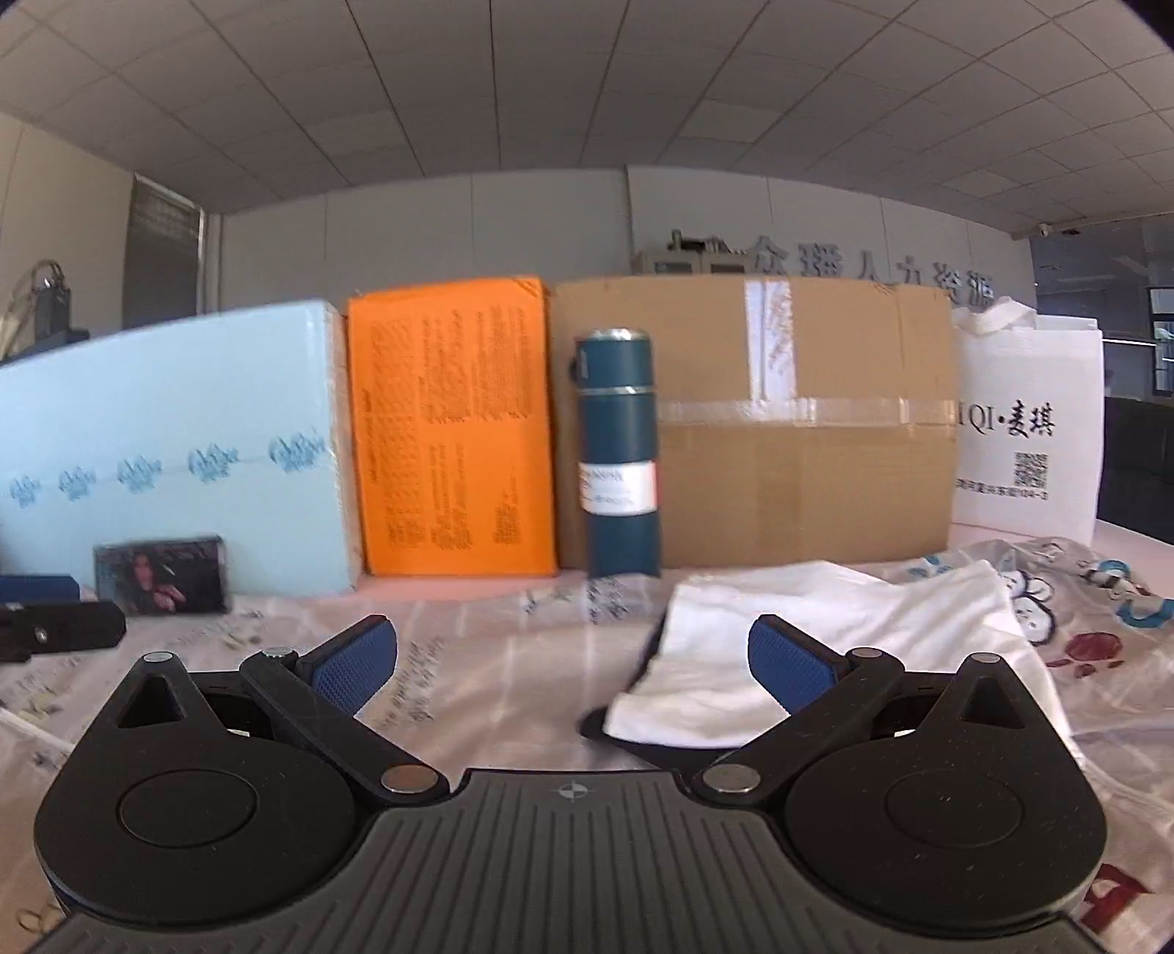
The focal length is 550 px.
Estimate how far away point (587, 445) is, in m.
0.440
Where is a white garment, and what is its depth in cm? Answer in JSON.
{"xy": [698, 697], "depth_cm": 26.1}
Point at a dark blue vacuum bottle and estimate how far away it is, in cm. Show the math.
Location: (613, 359)
Endpoints: (579, 455), (656, 450)
Apparent size = √((656 - 579)² + (455 - 450)²) = 77 px
True size ≈ 6.2 cm
Distance from the camera = focal length × true size / apparent size = 550 × 6.2 / 77 = 44.3 cm
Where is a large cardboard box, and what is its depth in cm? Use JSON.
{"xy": [805, 398], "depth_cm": 47.5}
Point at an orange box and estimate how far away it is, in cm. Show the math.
Location: (450, 398)
Endpoints: (446, 283), (457, 574)
Apparent size = √((457 - 446)² + (574 - 283)²) = 291 px
True size ≈ 28.4 cm
Distance from the camera = focal length × true size / apparent size = 550 × 28.4 / 291 = 53.7 cm
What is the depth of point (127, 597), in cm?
40.0
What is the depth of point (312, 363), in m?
0.449
